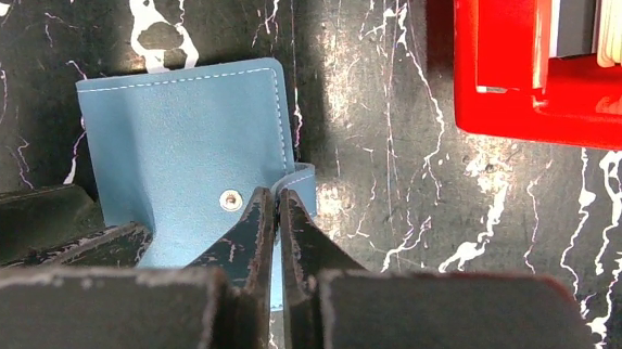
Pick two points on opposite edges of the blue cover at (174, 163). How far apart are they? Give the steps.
True size ≈ 8.1 cm
Edges: (97, 180), (291, 140)
Size in the image = √((291 - 97)² + (180 - 140)²) = 198 px
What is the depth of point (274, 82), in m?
0.154
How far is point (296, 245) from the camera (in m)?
0.092
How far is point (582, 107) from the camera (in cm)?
12.2
